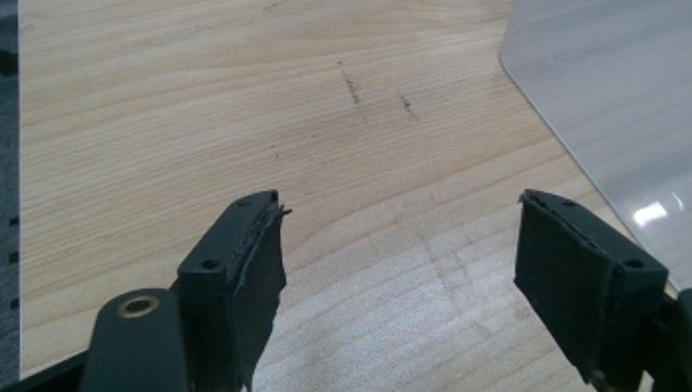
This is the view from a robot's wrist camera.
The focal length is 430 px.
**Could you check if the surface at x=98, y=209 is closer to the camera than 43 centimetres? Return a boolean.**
True

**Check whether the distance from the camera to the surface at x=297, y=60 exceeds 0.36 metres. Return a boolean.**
False

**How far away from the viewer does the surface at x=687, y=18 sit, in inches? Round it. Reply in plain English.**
The surface at x=687, y=18 has a depth from the camera of 5 inches.

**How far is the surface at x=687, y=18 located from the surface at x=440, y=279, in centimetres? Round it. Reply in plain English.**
The estimated distance from the surface at x=440, y=279 to the surface at x=687, y=18 is 11 centimetres.

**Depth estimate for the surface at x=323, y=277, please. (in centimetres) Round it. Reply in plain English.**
From the lens, the surface at x=323, y=277 is about 16 centimetres away.

